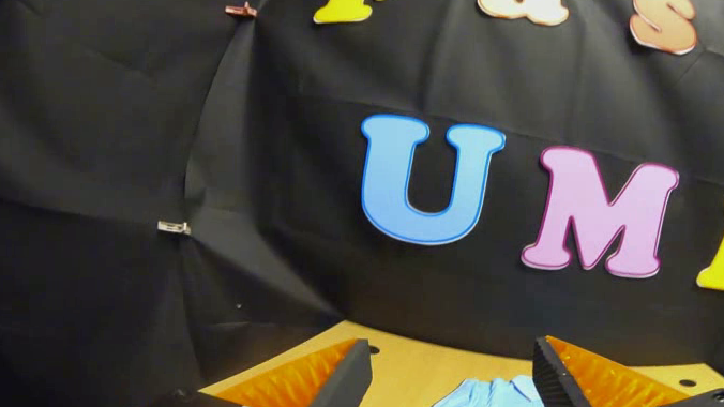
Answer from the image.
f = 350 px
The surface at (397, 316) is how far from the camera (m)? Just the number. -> 0.900
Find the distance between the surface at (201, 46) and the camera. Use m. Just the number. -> 0.839
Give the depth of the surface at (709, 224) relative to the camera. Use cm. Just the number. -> 50.4
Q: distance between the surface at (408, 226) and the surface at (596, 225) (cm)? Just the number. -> 43.2
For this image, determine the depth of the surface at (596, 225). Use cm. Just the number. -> 63.3
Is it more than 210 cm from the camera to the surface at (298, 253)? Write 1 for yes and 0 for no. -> 0
